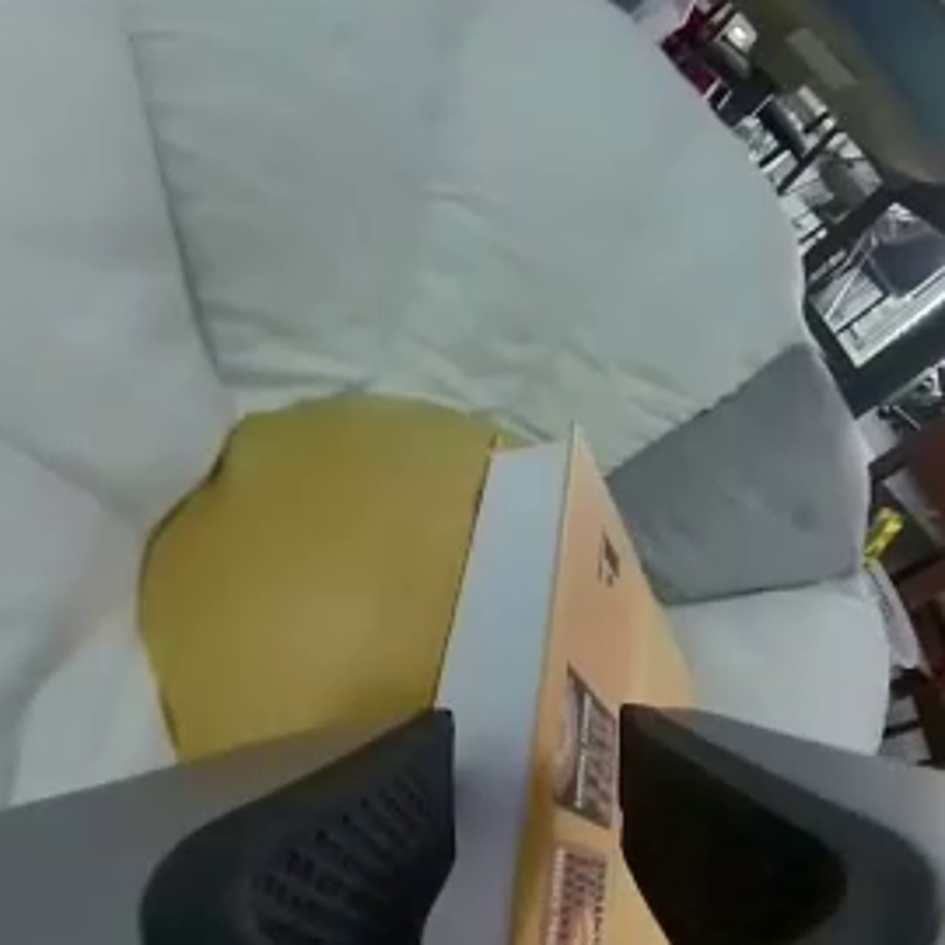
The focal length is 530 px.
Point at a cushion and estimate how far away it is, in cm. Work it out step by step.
Pixel: (754, 495)
Edges: (705, 409), (793, 585)
Apparent span = √((793 − 705)² + (585 − 409)²) = 197 px
Actual span ≈ 19.3 cm
Distance = focal length × actual span ÷ apparent span = 530 × 19.3 ÷ 197 = 51.9 cm
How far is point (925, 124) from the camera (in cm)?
40.7
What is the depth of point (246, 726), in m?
0.185
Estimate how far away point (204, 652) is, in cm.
19.3
